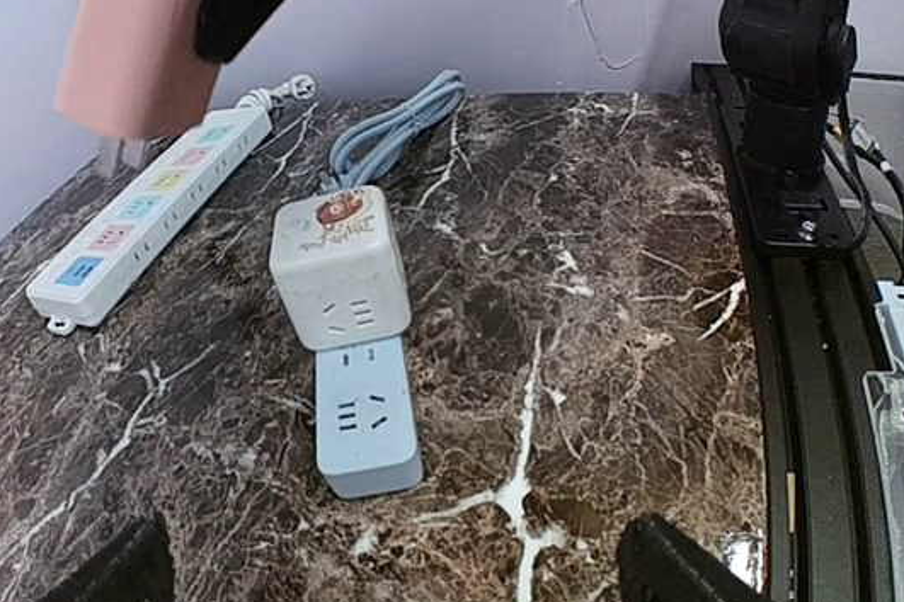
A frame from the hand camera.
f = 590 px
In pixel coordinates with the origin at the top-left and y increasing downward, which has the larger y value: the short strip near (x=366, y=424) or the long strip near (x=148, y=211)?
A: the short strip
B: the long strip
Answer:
A
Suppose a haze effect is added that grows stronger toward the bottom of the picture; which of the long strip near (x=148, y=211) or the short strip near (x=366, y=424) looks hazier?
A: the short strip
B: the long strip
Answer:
A
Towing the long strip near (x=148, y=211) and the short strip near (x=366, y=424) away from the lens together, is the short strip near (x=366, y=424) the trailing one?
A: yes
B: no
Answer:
A
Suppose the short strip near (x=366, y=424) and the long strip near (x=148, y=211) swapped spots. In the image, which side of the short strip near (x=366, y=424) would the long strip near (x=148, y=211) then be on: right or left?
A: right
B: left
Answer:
A
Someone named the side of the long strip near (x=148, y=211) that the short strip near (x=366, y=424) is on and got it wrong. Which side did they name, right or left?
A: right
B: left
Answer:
B
